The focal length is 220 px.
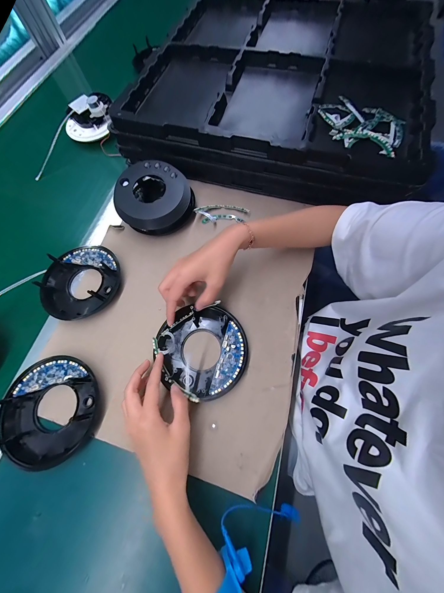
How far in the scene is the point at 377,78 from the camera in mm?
389

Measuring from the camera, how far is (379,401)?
0.806 feet

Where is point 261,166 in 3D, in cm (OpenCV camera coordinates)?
(6.6, -21.9, 36.6)

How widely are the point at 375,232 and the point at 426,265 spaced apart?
2.58 inches

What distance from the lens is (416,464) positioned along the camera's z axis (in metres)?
0.200

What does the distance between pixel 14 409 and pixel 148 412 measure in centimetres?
21.1

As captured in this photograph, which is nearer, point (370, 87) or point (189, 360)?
point (189, 360)

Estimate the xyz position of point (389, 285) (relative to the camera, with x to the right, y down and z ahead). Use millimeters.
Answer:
(201, -14, 270)

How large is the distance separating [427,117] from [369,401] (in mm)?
411

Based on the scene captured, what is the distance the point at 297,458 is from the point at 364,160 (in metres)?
0.496

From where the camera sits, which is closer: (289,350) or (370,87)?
(289,350)

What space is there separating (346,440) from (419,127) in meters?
0.451

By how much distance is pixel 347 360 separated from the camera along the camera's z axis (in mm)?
290

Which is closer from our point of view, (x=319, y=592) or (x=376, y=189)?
(x=319, y=592)

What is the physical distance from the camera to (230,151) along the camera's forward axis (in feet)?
1.167

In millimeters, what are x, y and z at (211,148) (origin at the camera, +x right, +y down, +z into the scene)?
(-18, -248, 363)

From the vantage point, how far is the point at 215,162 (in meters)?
0.386

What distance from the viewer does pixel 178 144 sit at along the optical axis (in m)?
0.374

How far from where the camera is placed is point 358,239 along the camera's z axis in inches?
11.28

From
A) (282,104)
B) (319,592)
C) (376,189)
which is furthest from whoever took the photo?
(282,104)

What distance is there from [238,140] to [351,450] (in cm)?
43.7

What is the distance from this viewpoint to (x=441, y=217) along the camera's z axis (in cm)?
22.1

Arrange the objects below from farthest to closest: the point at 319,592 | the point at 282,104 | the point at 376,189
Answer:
the point at 282,104 > the point at 376,189 > the point at 319,592
